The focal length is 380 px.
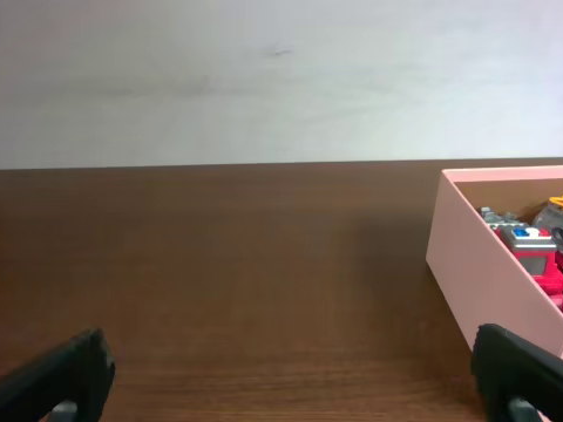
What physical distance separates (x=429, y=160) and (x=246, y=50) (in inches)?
12.95

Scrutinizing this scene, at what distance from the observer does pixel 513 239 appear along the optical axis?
263 mm

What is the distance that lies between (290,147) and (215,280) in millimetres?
307

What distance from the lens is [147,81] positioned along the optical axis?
58.2cm

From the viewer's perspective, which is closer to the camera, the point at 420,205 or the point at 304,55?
the point at 420,205

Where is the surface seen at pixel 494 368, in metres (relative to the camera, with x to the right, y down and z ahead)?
(0.048, 0.036, 0.084)

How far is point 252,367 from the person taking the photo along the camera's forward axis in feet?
0.944

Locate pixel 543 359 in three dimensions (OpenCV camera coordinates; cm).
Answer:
(5.0, 2.8, 7.0)

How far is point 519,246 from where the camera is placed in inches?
10.19

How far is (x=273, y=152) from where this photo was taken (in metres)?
0.626

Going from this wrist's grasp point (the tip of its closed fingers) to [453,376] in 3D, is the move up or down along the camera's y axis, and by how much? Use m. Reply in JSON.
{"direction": "down", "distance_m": 0.086}

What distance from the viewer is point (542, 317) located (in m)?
0.191

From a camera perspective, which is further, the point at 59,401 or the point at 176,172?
the point at 176,172

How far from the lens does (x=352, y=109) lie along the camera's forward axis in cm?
58.2

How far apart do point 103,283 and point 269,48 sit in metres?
0.381

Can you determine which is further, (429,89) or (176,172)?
(176,172)

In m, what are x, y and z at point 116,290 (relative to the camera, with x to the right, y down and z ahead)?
(-0.160, 0.077, 0.375)

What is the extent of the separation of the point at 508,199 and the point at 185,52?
0.465 meters

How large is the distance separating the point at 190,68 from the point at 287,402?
48.1 cm

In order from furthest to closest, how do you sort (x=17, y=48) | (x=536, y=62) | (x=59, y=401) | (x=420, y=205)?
(x=17, y=48) > (x=536, y=62) > (x=420, y=205) > (x=59, y=401)

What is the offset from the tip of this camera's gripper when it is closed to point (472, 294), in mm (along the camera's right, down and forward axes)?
(139, 29, 182)

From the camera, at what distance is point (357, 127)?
1.951ft

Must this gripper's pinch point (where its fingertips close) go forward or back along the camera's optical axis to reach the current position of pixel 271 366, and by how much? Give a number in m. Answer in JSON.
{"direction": "forward", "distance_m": 0.193}

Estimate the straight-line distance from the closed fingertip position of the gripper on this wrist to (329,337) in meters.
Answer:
0.226

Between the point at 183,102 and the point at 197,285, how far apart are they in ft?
1.094

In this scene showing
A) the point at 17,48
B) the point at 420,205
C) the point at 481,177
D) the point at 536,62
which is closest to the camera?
the point at 481,177

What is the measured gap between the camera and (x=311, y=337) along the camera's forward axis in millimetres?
310
